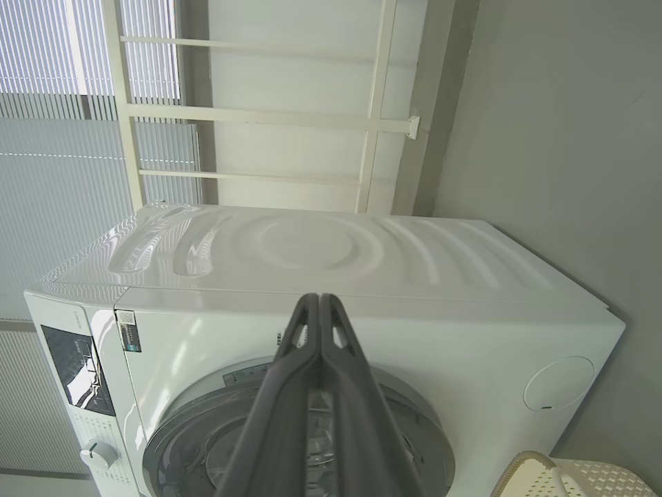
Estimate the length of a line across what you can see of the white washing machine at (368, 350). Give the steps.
Actual span ≈ 75.9 cm
Endpoints: (44, 350), (611, 350)
Span in the image = 611 - 44 = 567 px
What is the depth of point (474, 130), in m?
0.849
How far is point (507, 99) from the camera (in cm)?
71.3
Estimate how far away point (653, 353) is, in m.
0.391
